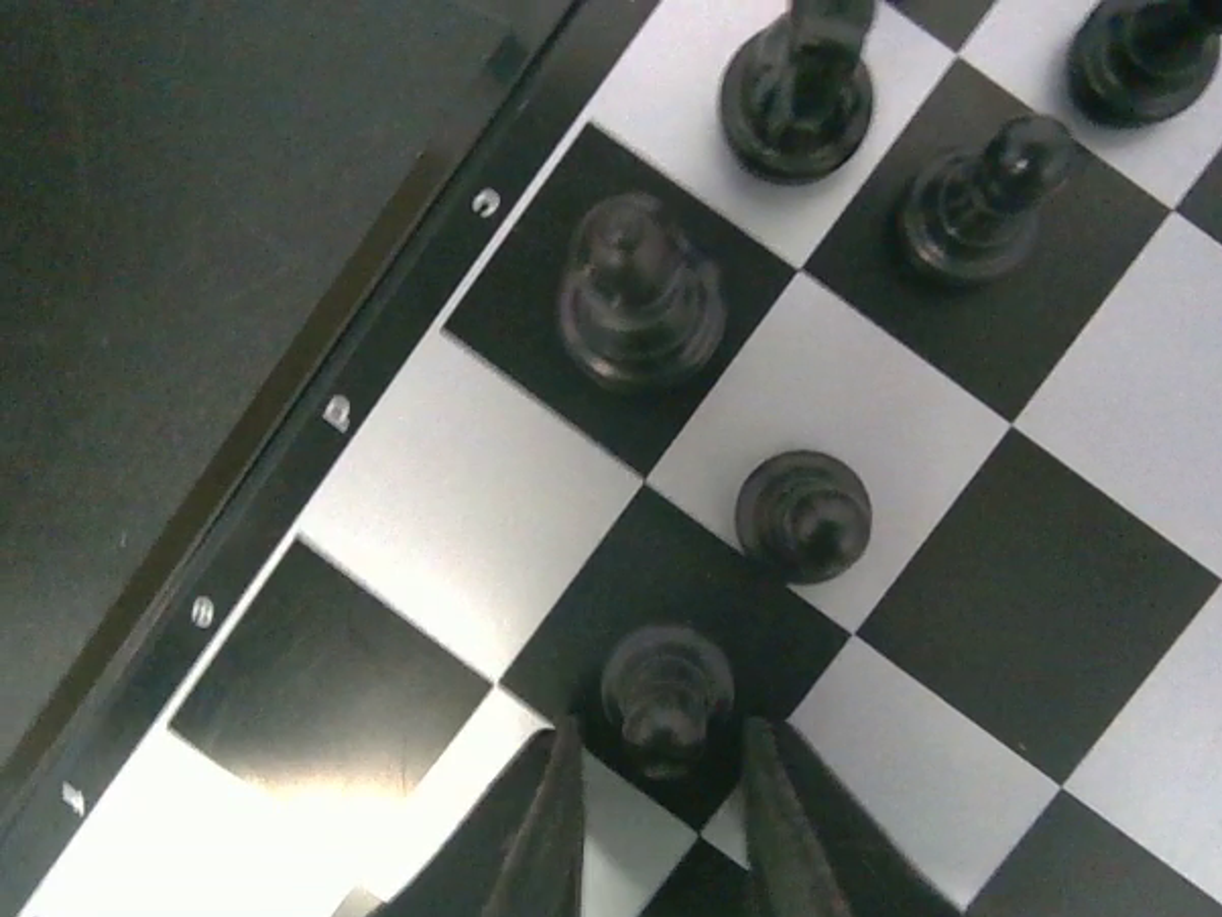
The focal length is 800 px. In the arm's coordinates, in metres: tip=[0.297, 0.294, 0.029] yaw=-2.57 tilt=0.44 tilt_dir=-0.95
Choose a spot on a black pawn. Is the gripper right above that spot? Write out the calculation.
Black pawn: at (968, 212)
Spot straight below the gripper: (666, 759)
Gap right in the image ≈ 0.033 m
Gap up in the image ≈ 0.062 m
Image right, in the arm's axes = (cos(yaw), sin(yaw)) = (cos(-2.57), sin(-2.57)) = (-0.841, -0.541)
Image up, in the arm's axes = (-sin(yaw), cos(yaw)) = (0.541, -0.841)
Move = gap right × image right + gap up × image up = 0.033 × (-0.841, -0.541) + 0.062 × (0.541, -0.841) = (0.006, -0.070) m
Target = tip + move = (0.297, 0.294) + (0.006, -0.070) = (0.303, 0.224) m
Length of the move = √(0.006² + (-0.070)²) = 0.070 m
Lined up (within 0.02 m)? 0.070 ≥ 0.02, so no
